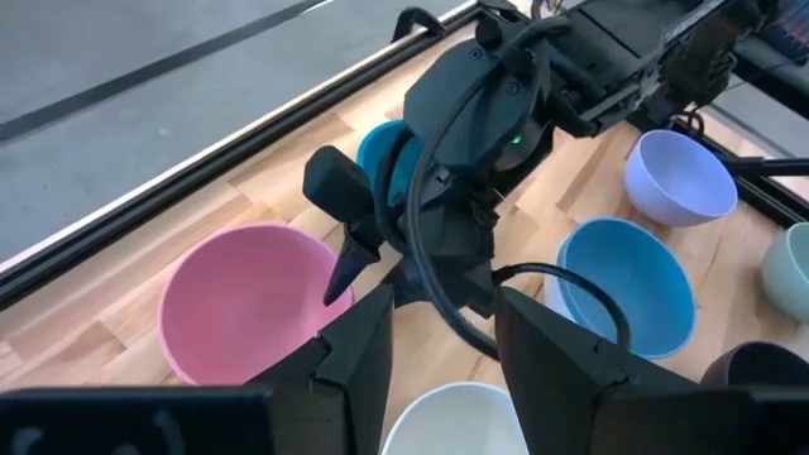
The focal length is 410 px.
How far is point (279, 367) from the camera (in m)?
0.064
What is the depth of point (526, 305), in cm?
9.0
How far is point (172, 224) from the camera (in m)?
0.434
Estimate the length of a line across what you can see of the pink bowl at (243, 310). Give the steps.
Physical size ≈ 14.8 cm
Edge pixels: (165, 352), (325, 245)
Apparent size = √((325 − 165)² + (352 − 245)²) = 192 px
